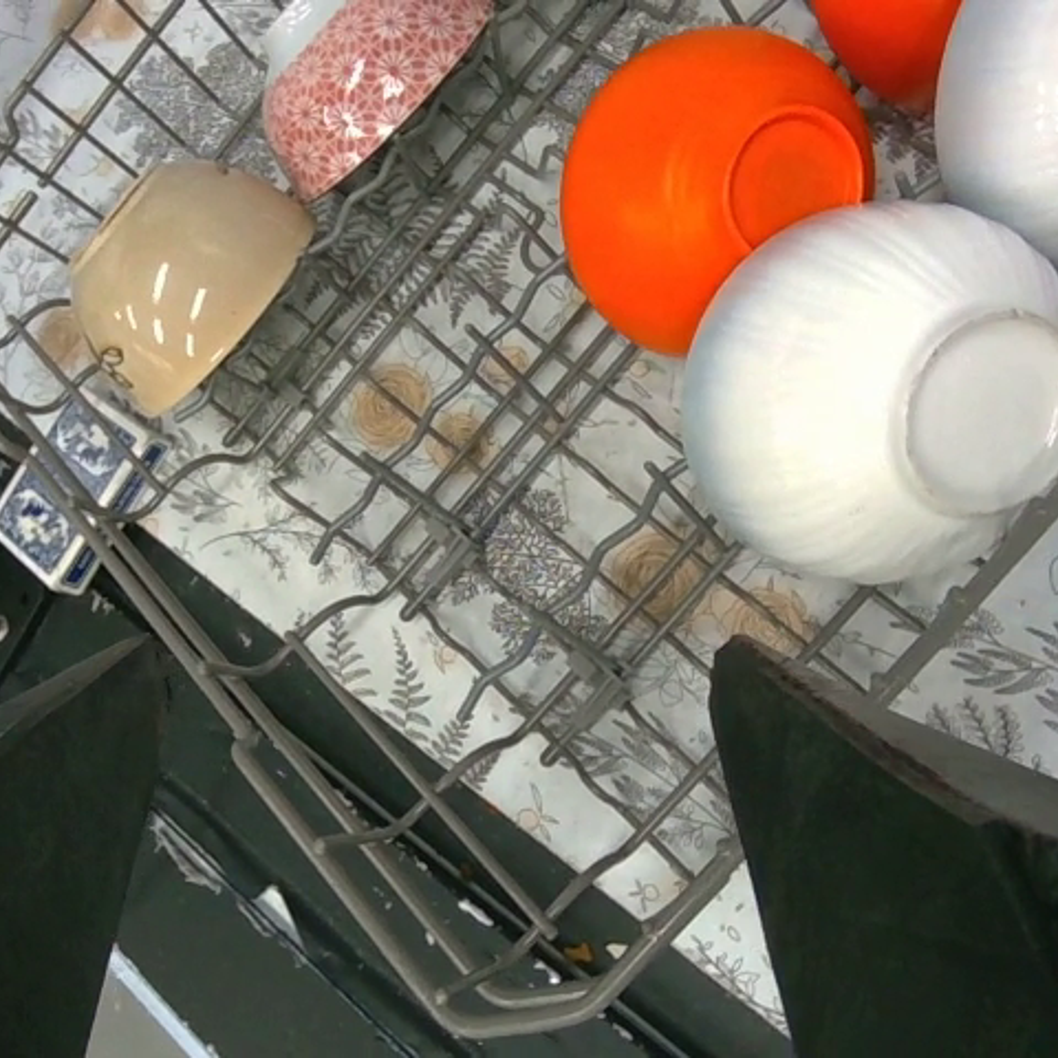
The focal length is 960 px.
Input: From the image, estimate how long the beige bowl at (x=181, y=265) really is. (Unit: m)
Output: 0.098
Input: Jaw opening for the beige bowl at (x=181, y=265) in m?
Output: 0.070
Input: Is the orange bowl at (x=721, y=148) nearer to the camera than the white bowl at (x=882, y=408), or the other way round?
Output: white bowl
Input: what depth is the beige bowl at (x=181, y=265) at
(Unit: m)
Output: 0.369
